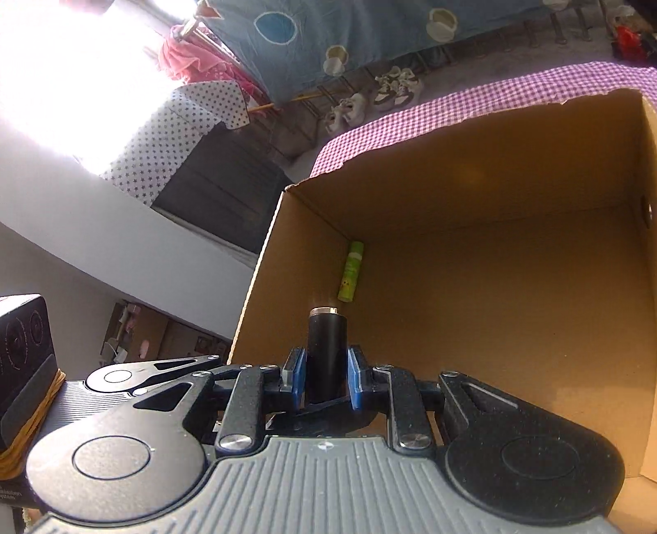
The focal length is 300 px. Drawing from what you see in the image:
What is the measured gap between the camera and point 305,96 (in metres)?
1.459

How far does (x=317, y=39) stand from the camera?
1.074m

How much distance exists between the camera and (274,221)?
0.248m

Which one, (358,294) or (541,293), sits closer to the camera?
(541,293)

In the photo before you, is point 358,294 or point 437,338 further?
point 358,294

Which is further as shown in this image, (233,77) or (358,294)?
(233,77)

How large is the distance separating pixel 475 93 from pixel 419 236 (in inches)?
8.76

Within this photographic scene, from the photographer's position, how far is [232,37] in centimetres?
110.6

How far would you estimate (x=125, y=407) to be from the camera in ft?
0.196

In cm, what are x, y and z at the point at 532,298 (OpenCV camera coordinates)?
(14.8, 1.3, 18.4)

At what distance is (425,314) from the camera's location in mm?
239

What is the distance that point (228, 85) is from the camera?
101.7 cm

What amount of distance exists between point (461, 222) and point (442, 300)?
0.067 m

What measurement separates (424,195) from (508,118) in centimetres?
9.6

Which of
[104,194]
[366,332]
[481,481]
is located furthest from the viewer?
[104,194]

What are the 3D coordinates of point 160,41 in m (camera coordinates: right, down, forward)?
(-0.968, -1.395, 1.183)

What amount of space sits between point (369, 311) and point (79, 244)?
0.826 metres

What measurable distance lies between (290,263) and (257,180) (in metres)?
1.052

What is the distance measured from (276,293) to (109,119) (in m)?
1.707

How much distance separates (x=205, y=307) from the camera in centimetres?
95.5

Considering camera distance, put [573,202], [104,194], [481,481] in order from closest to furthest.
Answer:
[481,481], [573,202], [104,194]

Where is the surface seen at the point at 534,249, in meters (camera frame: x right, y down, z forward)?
(0.158, -0.023, 0.193)

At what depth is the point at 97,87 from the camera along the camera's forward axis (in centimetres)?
109.6
